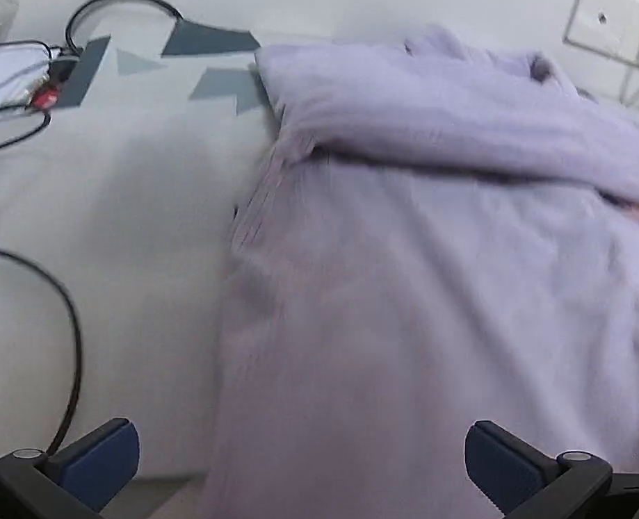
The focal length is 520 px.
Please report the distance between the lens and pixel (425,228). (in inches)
12.6 in
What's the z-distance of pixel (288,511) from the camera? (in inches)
7.2 in
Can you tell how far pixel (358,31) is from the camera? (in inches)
22.6 in
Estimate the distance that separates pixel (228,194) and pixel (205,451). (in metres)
0.177 m
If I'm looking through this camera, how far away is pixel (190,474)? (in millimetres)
200 mm
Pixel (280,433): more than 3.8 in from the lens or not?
yes
